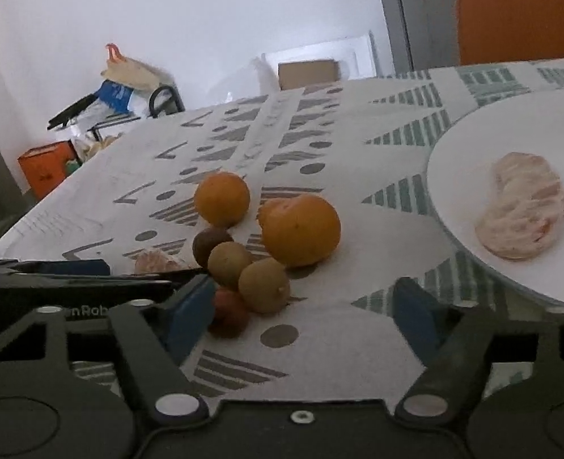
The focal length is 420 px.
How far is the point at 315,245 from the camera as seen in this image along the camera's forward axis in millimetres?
218

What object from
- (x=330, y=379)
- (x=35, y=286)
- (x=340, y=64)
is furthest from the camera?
(x=340, y=64)

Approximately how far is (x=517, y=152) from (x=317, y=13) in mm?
1467

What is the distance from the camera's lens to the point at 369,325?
0.19m

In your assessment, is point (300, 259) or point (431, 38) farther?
point (431, 38)

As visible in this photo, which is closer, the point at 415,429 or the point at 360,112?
the point at 415,429

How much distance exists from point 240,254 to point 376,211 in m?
0.09

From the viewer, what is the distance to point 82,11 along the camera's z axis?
1.69 m

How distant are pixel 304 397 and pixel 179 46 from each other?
1821 mm

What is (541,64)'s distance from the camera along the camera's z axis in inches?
14.17

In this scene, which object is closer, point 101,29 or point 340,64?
point 340,64

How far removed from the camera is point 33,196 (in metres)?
2.40

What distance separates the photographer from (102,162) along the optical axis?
0.48m

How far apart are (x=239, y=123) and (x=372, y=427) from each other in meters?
0.41

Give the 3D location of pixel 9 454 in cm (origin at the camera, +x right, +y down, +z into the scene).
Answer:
(-3.7, 3.2, 4.3)

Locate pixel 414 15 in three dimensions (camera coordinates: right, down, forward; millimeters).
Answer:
(490, -786, 1369)

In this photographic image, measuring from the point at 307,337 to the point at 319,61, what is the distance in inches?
60.31

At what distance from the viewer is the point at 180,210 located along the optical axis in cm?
31.5

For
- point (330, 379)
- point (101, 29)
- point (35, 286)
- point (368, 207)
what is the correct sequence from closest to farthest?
point (35, 286) < point (330, 379) < point (368, 207) < point (101, 29)

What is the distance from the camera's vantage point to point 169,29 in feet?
5.46

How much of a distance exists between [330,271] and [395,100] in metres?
0.22

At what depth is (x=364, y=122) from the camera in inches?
13.79

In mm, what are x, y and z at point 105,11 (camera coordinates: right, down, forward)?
(-844, -991, 1670)
